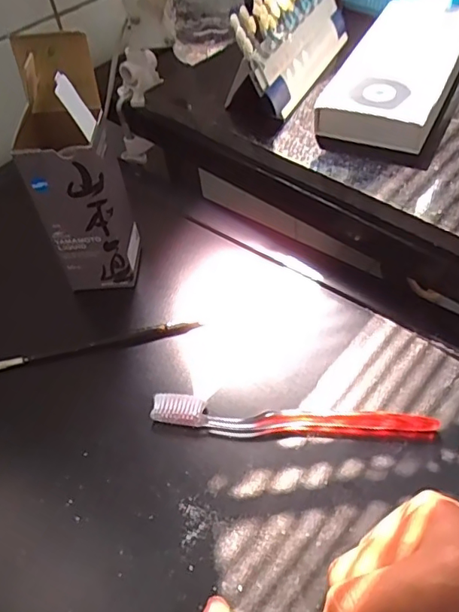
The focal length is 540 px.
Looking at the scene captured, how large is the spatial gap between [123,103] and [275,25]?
17.3 centimetres

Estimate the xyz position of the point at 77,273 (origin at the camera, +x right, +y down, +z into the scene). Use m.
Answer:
(-0.126, -0.027, 0.445)

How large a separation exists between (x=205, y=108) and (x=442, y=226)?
0.370 meters

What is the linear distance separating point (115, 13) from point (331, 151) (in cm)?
29.6

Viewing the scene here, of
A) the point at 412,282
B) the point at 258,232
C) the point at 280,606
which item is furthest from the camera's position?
the point at 258,232

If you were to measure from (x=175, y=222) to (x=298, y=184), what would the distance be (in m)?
0.134

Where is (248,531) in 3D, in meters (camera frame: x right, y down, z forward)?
(0.012, 0.135, 0.324)

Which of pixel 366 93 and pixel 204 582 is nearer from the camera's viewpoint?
pixel 204 582

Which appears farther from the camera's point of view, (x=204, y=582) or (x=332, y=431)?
(x=332, y=431)

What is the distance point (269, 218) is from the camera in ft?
1.588

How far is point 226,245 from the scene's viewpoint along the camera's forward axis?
487 mm

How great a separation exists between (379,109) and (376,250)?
0.109 meters

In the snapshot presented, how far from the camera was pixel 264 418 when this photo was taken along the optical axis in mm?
362

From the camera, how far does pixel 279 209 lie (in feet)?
1.548

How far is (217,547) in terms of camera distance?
1.052 feet

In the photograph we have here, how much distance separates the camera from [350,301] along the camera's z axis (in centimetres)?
42.8

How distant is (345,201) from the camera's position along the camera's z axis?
419 mm

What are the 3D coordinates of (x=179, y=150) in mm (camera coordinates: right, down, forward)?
(-49, -153, 530)

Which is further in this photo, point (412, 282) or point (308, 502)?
point (412, 282)

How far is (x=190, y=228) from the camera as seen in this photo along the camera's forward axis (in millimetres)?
505

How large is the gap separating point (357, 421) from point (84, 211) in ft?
0.801

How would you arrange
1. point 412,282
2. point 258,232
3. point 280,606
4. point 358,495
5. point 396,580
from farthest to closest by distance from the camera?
point 258,232 → point 412,282 → point 358,495 → point 280,606 → point 396,580

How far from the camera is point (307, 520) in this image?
0.325 m
